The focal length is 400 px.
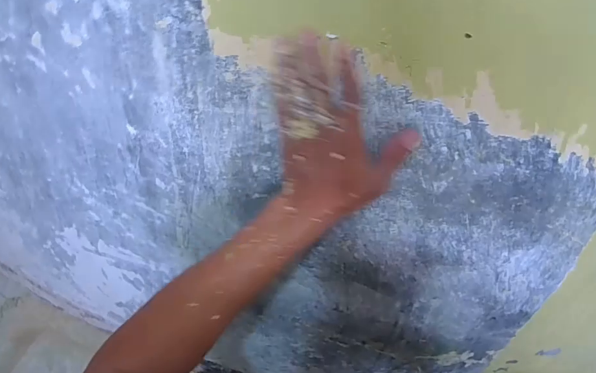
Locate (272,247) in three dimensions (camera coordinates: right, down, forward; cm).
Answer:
(-2.2, 5.4, 34.8)

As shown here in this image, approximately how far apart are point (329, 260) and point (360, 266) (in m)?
0.039

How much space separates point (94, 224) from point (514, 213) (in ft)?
1.988

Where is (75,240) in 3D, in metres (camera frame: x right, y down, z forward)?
(-0.412, 0.109, 0.656)

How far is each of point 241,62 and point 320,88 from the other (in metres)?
0.077

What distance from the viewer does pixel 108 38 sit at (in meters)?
0.363

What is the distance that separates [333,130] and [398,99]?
6.2 centimetres

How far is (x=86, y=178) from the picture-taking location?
526 mm

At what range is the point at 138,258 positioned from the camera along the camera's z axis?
62.0 centimetres

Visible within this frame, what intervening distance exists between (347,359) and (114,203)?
17.87 inches

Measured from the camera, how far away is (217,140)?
0.415 m

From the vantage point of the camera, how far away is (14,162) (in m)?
0.577

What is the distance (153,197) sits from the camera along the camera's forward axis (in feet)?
1.660

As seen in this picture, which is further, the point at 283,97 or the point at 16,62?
the point at 16,62

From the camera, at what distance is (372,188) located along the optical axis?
1.143 feet

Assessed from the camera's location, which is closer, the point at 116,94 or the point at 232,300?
the point at 232,300

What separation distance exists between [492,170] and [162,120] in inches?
13.66

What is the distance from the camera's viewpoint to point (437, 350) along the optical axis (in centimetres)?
55.2

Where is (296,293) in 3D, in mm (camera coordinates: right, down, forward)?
(0, 151, 545)

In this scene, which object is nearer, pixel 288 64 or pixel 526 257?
pixel 288 64

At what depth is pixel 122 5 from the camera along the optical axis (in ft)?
1.101
